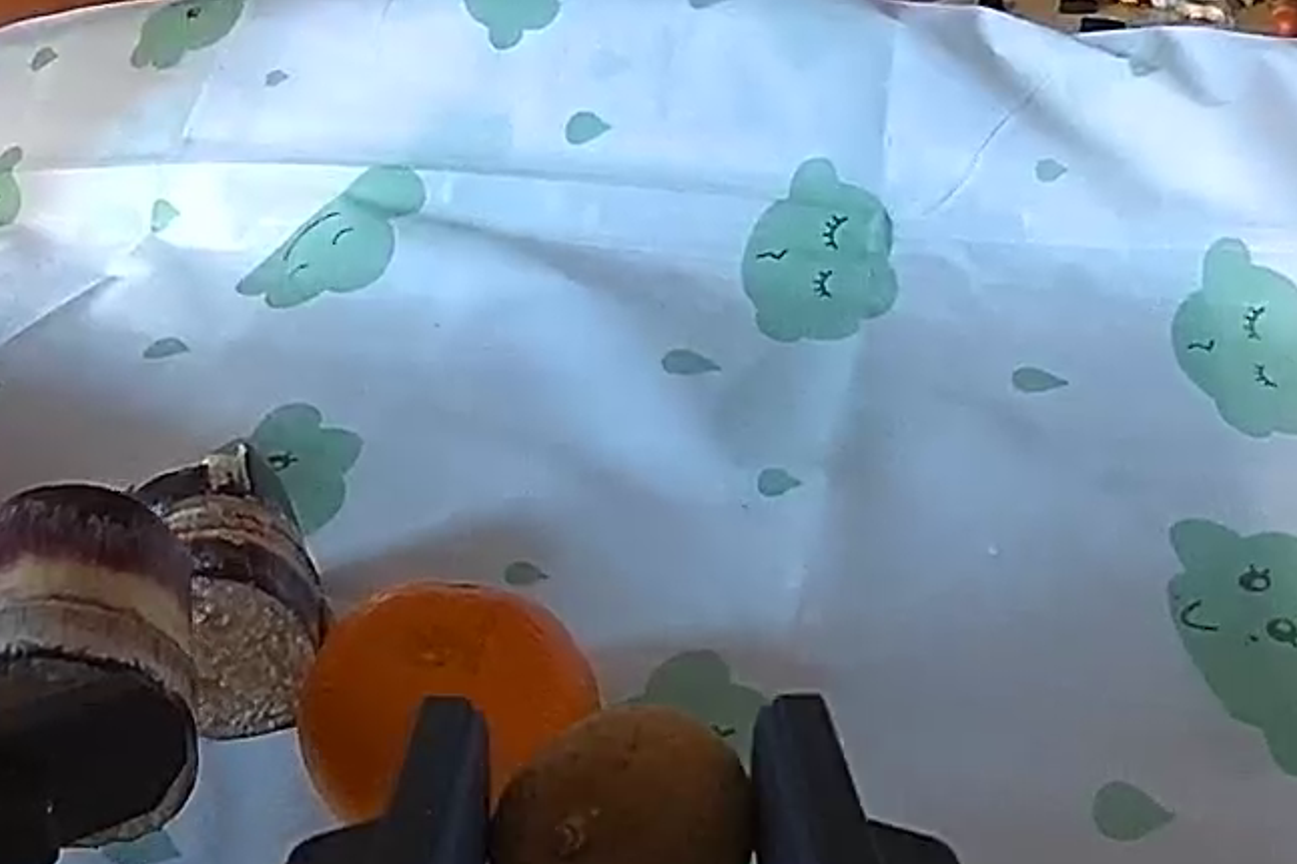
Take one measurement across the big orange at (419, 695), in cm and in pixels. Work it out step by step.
True span ≈ 4.5 cm
Endpoints: (296, 719), (588, 663)
Span in the image = √((588 − 296)² + (719 − 663)²) = 297 px
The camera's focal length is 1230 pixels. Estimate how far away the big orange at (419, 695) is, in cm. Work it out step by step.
Distance from the camera = focal length × true span ÷ span in the image = 1230 × 4.5 ÷ 297 = 18.6 cm
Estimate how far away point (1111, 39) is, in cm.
34.1
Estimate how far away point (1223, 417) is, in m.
0.27
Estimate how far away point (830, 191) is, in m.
0.35
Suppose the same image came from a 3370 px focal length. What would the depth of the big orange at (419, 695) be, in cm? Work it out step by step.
Distance from the camera = focal length × true span ÷ span in the image = 3370 × 4.5 ÷ 297 = 51.1 cm
